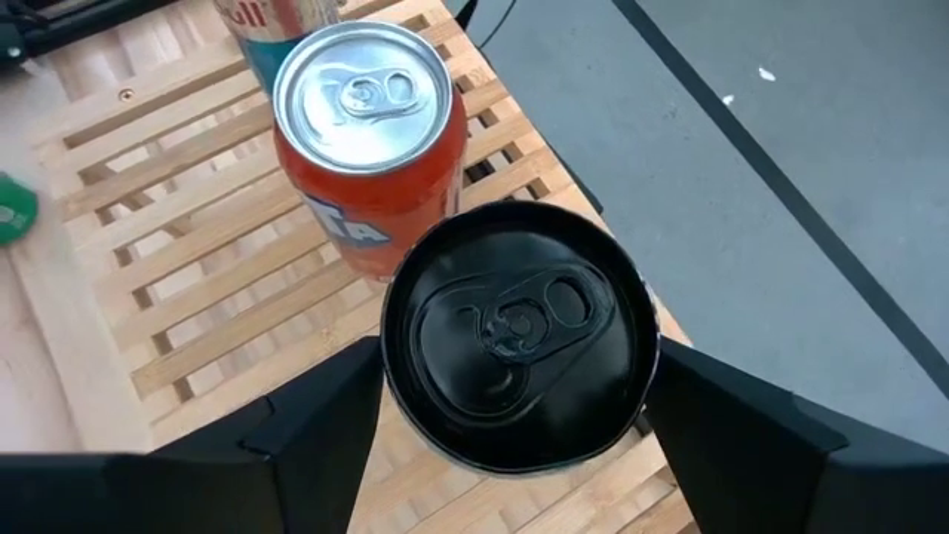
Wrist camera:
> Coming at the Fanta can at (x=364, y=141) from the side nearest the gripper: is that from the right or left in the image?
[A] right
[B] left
[A]
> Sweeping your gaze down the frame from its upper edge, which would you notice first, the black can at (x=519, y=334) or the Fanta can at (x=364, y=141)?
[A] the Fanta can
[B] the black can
[A]
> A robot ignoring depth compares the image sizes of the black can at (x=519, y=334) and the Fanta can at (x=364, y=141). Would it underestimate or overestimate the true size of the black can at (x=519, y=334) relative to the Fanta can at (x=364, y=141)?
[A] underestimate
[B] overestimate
[B]
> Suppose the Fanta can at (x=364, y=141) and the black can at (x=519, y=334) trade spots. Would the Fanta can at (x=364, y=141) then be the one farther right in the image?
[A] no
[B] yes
[B]
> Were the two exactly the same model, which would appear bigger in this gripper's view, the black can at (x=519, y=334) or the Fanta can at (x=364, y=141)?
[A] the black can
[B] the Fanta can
[A]
